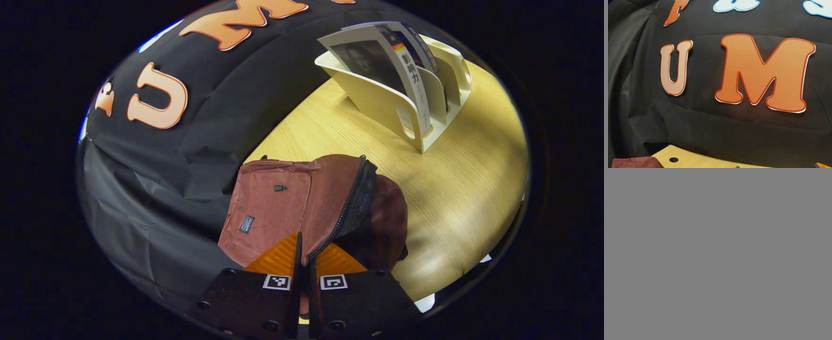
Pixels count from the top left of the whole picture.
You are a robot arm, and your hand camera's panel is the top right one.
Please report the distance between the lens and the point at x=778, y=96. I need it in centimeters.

45.6 cm from the camera.

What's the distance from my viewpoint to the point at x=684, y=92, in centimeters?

It's about 67.1 cm away.

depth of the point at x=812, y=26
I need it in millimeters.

The point at x=812, y=26 sits about 397 mm away.

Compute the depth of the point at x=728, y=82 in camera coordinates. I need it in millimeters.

The point at x=728, y=82 sits about 545 mm away.

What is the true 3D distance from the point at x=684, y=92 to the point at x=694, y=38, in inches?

11.3 in

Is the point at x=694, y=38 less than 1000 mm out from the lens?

yes

